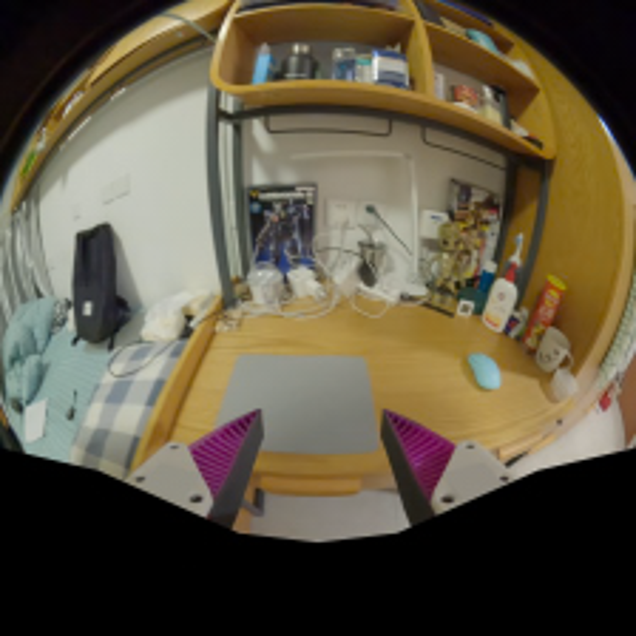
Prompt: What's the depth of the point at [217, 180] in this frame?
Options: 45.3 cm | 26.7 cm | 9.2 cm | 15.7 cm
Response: 45.3 cm

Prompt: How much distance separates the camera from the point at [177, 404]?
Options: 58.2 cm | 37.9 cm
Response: 37.9 cm

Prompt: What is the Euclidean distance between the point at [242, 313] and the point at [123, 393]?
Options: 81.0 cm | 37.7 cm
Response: 37.7 cm

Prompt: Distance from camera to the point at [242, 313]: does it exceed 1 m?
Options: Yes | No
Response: No

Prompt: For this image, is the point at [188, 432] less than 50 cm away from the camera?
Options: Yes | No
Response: Yes

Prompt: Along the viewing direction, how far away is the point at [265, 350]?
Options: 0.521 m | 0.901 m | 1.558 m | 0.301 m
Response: 0.521 m

